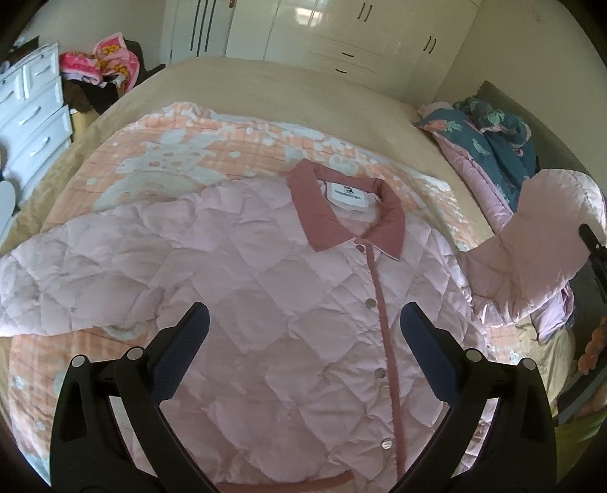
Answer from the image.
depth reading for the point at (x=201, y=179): 38.6cm
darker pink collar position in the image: (x=311, y=218)
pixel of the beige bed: (x=288, y=87)
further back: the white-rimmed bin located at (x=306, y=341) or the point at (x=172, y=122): no white-rimmed bin in this image
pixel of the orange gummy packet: orange gummy packet not found
